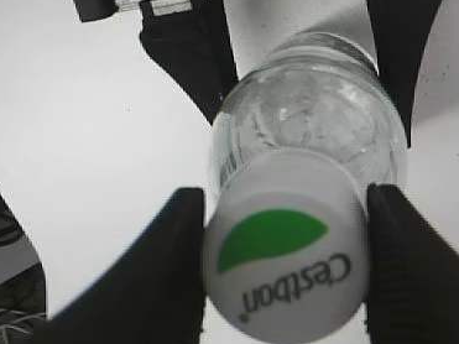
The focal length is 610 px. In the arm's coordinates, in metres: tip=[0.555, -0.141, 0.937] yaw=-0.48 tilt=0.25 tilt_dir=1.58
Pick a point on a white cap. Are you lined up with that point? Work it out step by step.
White cap: pixel (285, 262)
Going straight down, the gripper lands at: (288, 236)
Gap right in the picture ~ 0.001 m
Gap up in the picture ~ 0.004 m
Picture right, in the arm's axes = (cos(yaw), sin(yaw)) = (cos(-0.48), sin(-0.48)) = (0.887, -0.462)
Picture up, in the arm's axes = (-sin(yaw), cos(yaw)) = (0.462, 0.887)
Move = gap right * picture right + gap up * picture up = 0.001 * (0.887, -0.462) + 0.004 * (0.462, 0.887) = (0.003, 0.003) m
New position = tip + move = (0.555, -0.141) + (0.003, 0.003) = (0.558, -0.138) m
Distance to move = sqrt(0.003**2 + 0.003**2) = 0.004 m
Lined up (within 0.02 m)? 0.004 < 0.02, so yes
